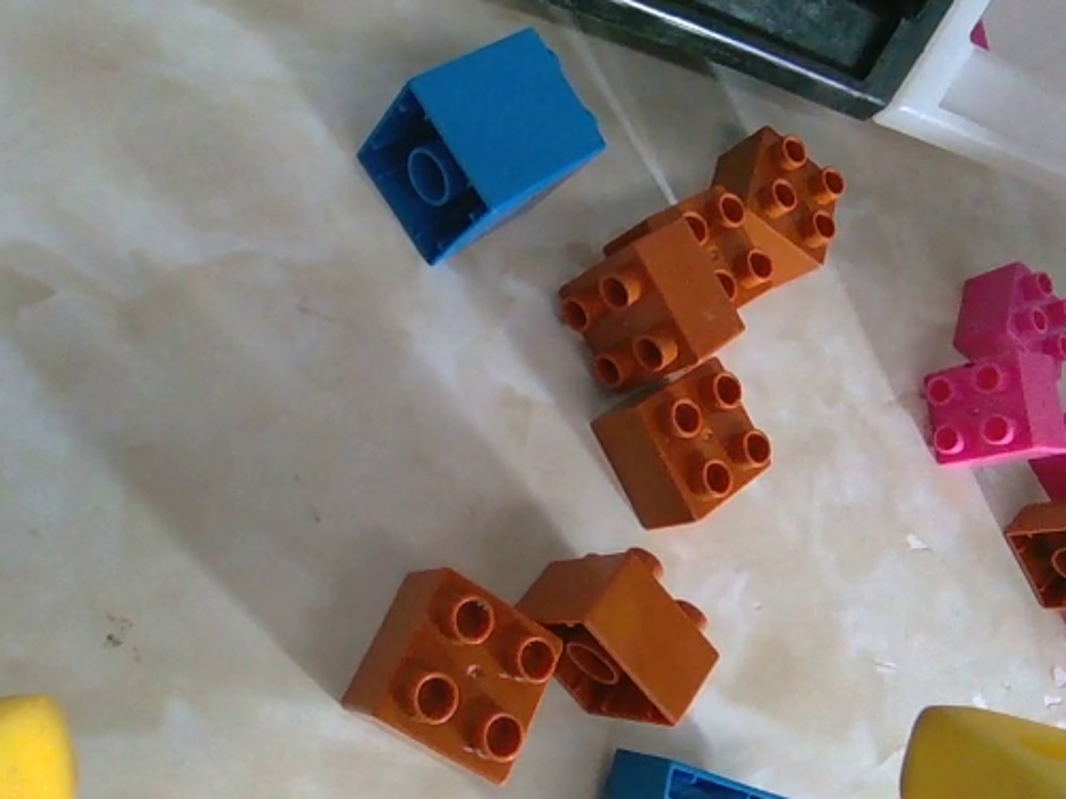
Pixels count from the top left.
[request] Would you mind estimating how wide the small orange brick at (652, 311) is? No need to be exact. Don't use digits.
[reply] Three centimetres
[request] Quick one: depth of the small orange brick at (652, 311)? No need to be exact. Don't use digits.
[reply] Nineteen centimetres
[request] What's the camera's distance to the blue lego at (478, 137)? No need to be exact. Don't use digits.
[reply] Seventeen centimetres
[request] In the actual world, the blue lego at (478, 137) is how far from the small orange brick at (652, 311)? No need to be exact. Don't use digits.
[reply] Six centimetres
